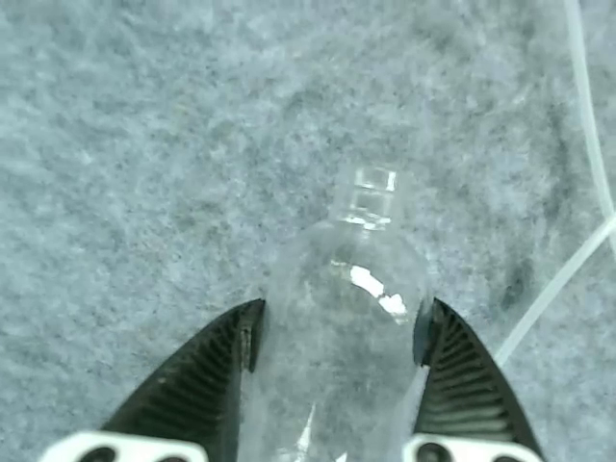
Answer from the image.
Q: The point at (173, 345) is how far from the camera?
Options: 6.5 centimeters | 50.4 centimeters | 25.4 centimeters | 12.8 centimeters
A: 12.8 centimeters
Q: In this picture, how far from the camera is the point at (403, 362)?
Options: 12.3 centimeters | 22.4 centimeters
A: 12.3 centimeters
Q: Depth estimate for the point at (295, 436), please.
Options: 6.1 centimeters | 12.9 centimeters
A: 12.9 centimeters
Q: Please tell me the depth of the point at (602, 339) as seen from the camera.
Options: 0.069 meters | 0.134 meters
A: 0.134 meters
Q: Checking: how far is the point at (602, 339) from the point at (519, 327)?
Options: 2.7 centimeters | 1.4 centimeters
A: 2.7 centimeters
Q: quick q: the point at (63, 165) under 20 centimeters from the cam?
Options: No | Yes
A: Yes
